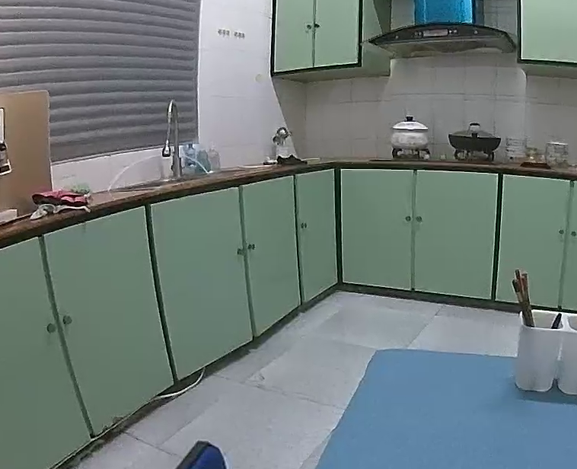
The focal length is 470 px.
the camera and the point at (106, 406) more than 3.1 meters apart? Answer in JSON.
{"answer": false}
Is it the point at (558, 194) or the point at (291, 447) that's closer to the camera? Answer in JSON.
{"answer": "point at (291, 447)"}
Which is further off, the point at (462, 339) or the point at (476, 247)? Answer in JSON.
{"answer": "point at (476, 247)"}
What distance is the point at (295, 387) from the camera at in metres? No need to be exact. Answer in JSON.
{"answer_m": 1.8}
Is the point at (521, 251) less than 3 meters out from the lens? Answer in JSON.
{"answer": true}
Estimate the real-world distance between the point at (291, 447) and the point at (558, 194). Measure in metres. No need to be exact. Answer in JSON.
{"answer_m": 1.7}
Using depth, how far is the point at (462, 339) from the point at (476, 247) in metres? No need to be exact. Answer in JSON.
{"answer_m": 0.6}
